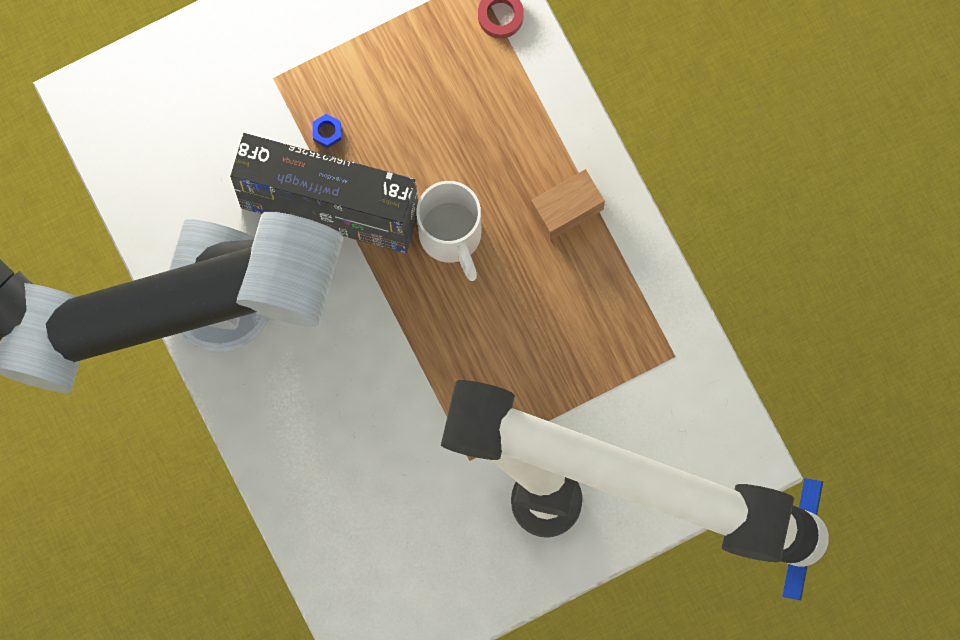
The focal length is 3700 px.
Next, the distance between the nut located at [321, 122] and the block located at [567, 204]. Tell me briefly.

Looks like 0.30 meters.

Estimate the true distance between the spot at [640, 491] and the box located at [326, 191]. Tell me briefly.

About 0.58 meters.

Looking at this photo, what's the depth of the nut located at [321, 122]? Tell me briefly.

Approximately 4.22 meters.

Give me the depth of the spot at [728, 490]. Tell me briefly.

3.70 meters from the camera.

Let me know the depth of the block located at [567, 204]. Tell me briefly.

Somewhere near 4.16 meters.

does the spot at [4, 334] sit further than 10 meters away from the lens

No.

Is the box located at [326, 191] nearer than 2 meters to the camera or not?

No.

